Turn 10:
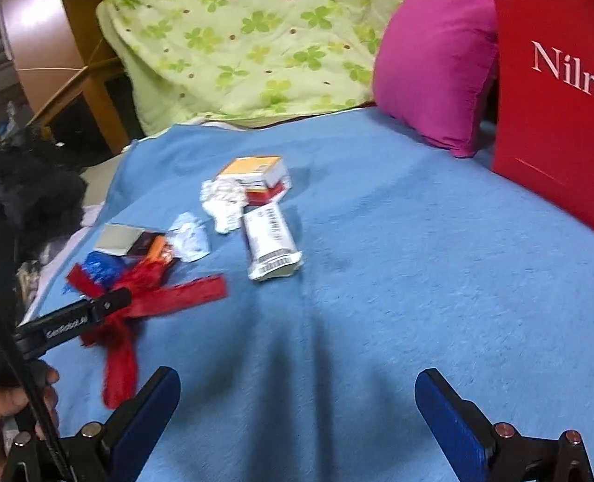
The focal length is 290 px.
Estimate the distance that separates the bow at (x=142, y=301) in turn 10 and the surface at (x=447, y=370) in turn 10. About 26.5 centimetres
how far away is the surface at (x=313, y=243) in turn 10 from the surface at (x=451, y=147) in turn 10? About 27.4 centimetres
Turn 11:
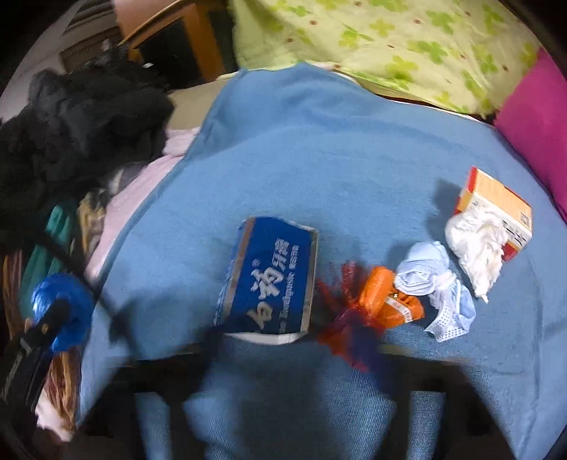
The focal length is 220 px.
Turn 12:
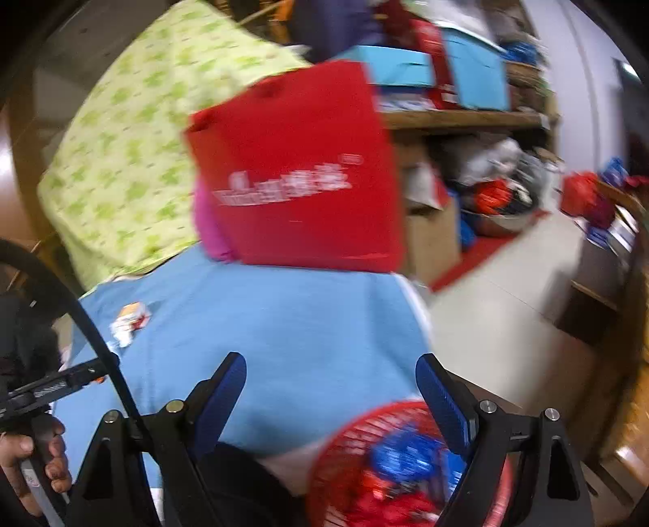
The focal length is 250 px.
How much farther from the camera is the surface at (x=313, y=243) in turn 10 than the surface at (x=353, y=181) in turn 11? 5.0 centimetres
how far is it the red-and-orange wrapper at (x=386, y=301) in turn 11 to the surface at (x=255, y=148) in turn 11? About 28.1 centimetres
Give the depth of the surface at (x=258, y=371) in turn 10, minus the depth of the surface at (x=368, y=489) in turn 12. -5.9 centimetres
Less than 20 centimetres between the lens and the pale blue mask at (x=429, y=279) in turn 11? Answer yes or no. Yes
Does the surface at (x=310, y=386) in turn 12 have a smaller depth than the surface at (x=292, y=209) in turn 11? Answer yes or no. No
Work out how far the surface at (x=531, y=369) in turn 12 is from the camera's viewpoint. About 53.6 centimetres
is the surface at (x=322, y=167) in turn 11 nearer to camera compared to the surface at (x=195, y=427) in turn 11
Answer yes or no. No
